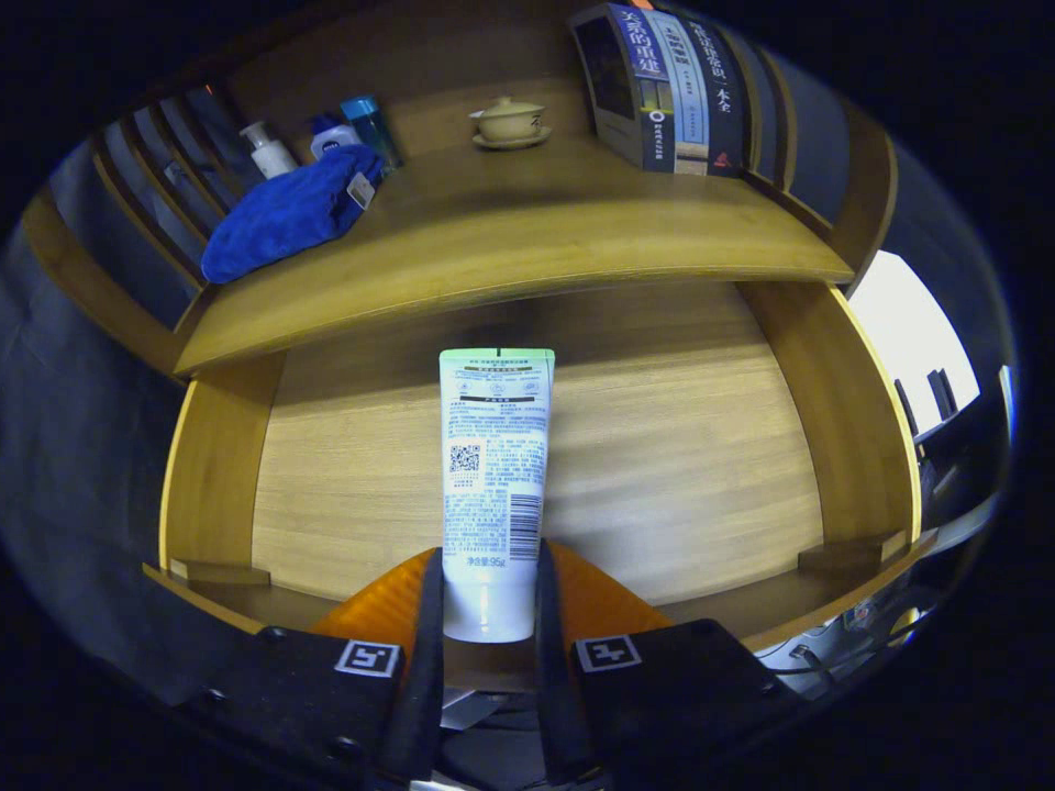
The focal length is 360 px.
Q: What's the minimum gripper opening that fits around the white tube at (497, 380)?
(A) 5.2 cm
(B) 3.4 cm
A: B
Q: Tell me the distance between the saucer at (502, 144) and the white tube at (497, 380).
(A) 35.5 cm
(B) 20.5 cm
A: A
